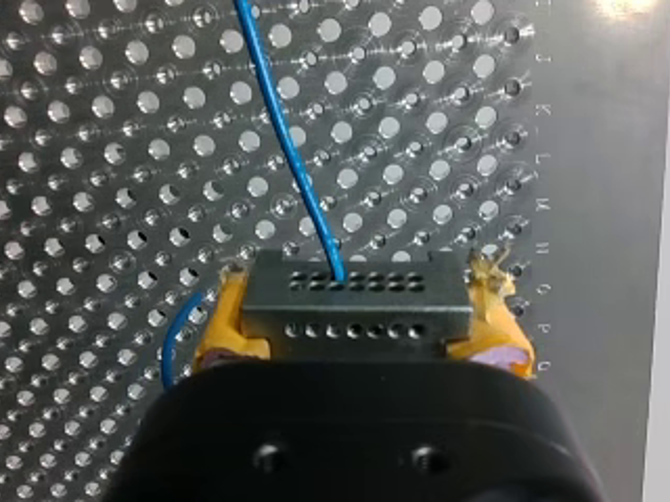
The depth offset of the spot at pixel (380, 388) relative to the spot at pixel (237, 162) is -19 cm.
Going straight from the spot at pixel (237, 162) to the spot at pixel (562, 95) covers 14 cm.
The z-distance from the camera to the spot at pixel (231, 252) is 29 cm.
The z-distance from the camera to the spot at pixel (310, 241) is 29 cm.
